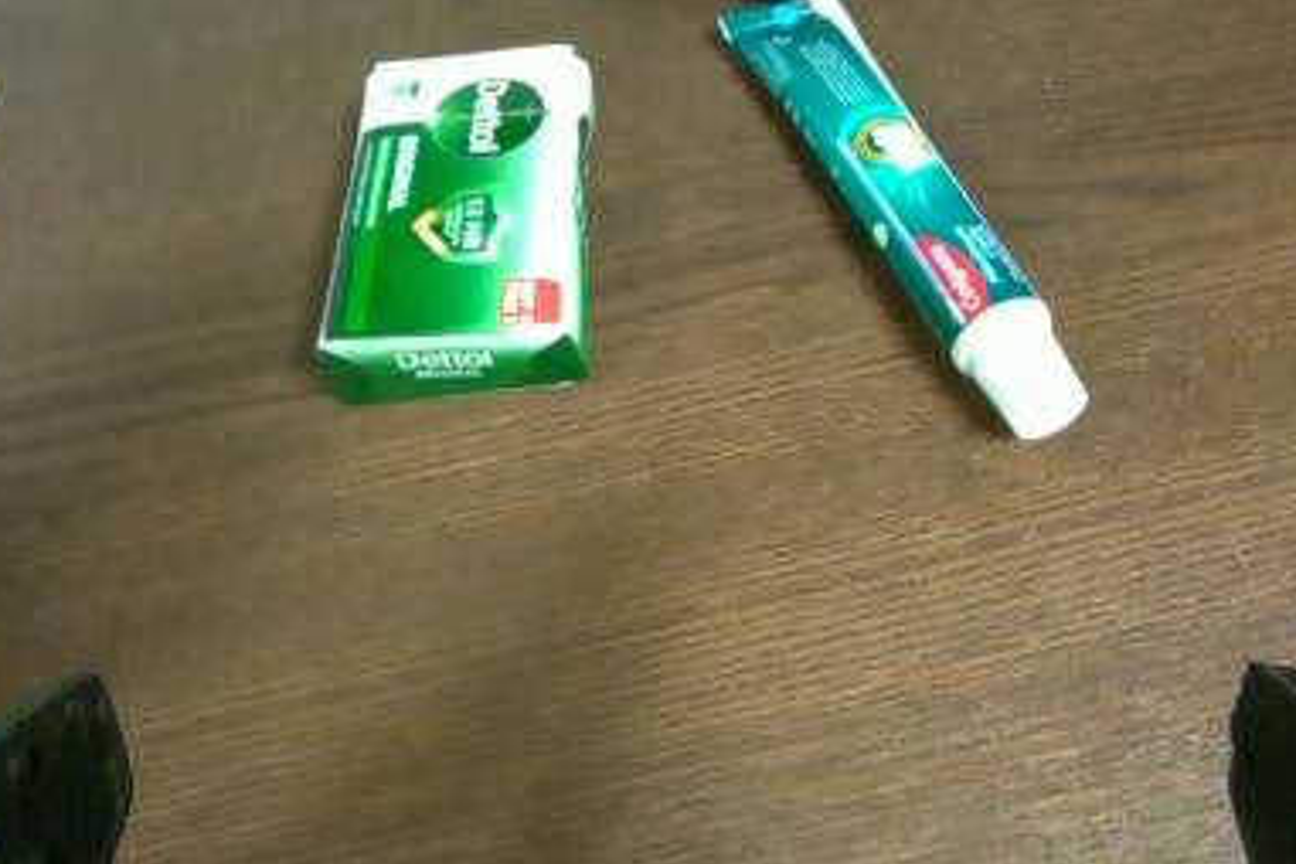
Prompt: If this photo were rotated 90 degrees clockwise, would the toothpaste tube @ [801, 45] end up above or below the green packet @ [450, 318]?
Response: Below.

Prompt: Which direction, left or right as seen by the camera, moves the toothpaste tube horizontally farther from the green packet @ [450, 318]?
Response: Right.

